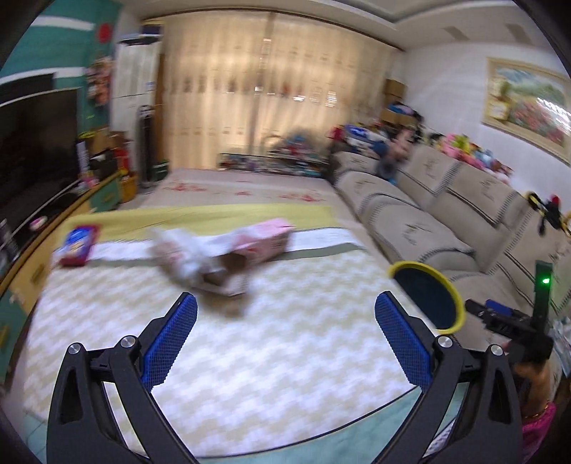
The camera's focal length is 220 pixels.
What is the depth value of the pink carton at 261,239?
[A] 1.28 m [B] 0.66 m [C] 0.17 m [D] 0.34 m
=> D
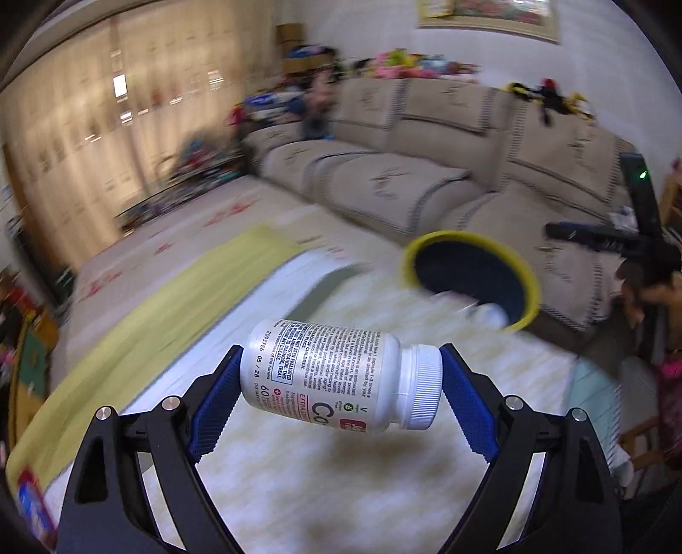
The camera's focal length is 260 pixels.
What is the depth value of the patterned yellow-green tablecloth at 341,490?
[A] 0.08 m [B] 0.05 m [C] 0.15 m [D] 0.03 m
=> C
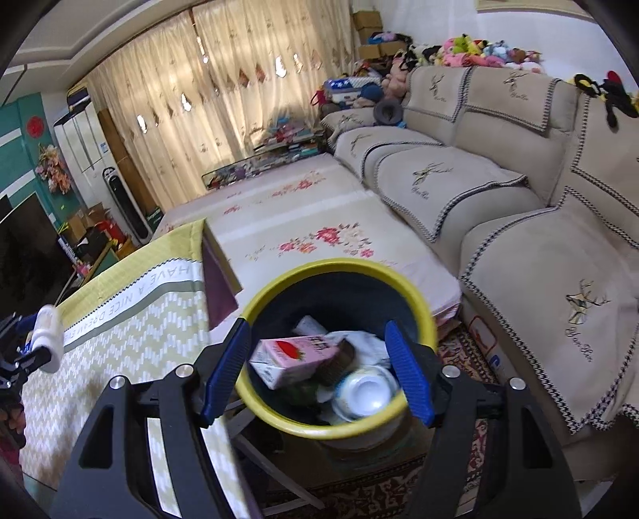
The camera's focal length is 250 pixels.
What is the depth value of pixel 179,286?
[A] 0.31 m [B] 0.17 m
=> A
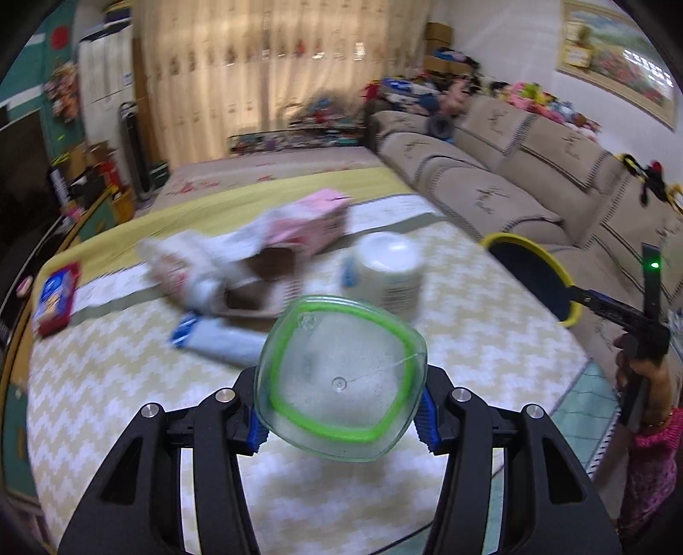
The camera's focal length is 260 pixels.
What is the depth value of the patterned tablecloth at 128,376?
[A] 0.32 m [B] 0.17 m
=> B
